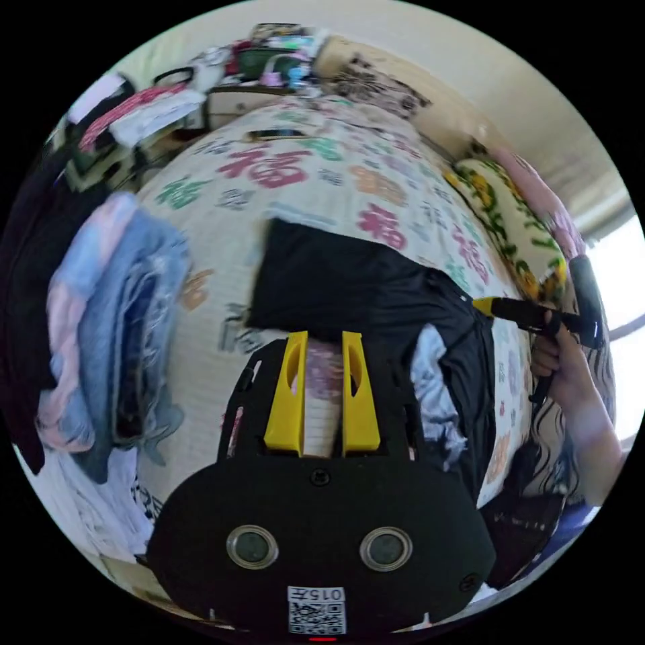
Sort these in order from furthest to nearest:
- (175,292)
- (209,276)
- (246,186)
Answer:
1. (246,186)
2. (209,276)
3. (175,292)

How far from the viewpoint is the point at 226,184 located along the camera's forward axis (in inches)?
12.11

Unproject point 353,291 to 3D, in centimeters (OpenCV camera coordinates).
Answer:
(5.2, -6.4, 32.1)

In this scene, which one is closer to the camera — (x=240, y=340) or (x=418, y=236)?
(x=240, y=340)

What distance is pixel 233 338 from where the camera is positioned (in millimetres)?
246

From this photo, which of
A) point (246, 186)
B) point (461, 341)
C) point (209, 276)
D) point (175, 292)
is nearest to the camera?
point (175, 292)

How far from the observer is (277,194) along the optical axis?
1.099 feet

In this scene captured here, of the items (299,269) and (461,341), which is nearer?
(299,269)

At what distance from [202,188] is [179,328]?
0.32m

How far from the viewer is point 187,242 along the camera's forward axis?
9.95 inches

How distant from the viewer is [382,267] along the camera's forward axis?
0.35m

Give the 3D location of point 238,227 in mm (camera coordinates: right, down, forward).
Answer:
(-153, -182, 289)

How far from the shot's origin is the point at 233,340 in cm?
24.5

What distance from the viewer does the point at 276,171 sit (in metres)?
0.35

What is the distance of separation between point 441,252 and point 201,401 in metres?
0.65

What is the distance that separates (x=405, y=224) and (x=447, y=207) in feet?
1.33

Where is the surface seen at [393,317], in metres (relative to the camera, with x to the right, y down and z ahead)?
(0.129, -0.021, 0.336)

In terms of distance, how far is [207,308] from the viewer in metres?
0.24

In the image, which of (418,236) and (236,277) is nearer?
(236,277)

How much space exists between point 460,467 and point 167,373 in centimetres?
63.6

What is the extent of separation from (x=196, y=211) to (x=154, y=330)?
0.827ft

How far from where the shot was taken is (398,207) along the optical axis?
1.498 ft

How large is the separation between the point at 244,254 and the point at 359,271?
20.2 centimetres
